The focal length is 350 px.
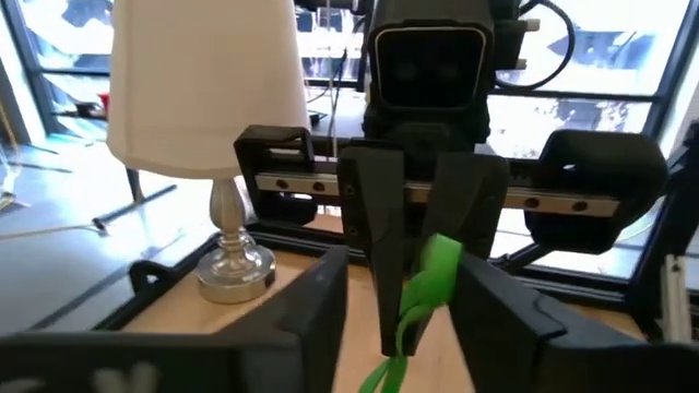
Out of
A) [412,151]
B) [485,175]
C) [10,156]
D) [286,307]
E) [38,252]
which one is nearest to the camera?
[286,307]

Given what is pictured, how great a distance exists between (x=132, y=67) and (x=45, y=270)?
247.3 cm

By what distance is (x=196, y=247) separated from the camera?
65.9 cm

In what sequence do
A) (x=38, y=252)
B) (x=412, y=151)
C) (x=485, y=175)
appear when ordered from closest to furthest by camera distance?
(x=485, y=175) < (x=412, y=151) < (x=38, y=252)

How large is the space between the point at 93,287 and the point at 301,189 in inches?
92.82

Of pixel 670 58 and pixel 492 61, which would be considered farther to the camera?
pixel 670 58

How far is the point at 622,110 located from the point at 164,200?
388.0 cm

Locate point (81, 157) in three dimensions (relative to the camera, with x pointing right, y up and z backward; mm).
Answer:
(-3060, 479, -3947)

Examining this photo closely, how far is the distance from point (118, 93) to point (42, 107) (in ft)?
17.105

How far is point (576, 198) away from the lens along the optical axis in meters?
0.158

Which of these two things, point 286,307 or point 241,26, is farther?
point 241,26

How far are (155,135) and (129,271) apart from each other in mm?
327

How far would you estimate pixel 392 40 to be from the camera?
151 millimetres

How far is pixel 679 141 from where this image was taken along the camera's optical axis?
17.96 inches

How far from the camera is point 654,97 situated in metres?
2.677

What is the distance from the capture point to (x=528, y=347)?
6.1 cm

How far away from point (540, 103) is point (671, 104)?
2.883 feet

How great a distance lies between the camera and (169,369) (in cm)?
3.6

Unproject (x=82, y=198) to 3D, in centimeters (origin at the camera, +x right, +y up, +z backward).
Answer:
(-237.7, 1.8, -307.8)

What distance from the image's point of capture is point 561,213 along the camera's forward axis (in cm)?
17.8

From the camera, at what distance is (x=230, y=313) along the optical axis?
532 mm

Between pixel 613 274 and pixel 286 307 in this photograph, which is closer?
pixel 286 307

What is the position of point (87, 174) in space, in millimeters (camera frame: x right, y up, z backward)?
(-2731, 269, -3611)
